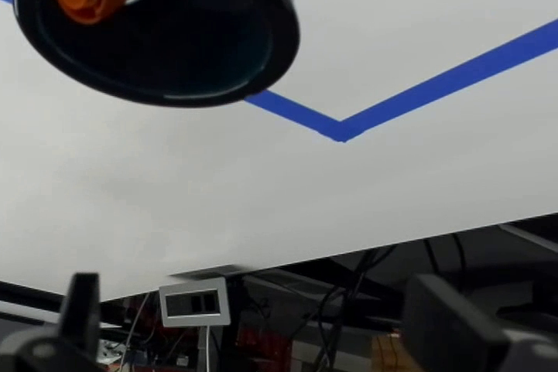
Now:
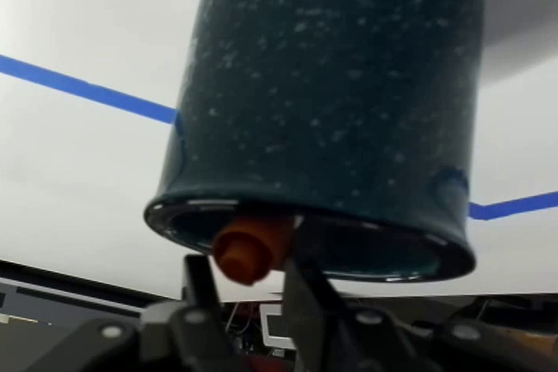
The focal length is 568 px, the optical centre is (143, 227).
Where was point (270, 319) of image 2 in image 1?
[169, 299]
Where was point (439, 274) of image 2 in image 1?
[279, 63]
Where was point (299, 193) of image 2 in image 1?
out of view
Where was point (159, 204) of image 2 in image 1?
out of view
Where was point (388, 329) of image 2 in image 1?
on the gripper
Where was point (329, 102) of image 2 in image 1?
out of view
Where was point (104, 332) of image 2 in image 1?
on the gripper
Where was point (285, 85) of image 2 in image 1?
out of view
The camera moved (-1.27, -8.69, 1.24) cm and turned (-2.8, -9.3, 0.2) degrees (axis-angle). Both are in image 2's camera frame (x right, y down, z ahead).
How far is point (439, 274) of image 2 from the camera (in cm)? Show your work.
In image 1: (279, 63)
Lens distortion: small
Corrected for the turn = (279, 63) rotated by (2.8, 9.3, -0.2) degrees = (384, 22)
Shift in y = 22 - 274 = -252 px
Pixels from centre = 22 - 227 = -205 px
Depth = (focal length * move down - pixels from centre * move ahead) / shift = (568 * (-8.69) - (-205) * 1.24) / (-252) = (-4935.92 - (-254.2)) / (-252) = -4681.72 / (-252) = 18.6 cm
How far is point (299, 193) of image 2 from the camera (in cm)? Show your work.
In image 1: out of view, so can't triangulate
Depth ≈ 14.5 cm
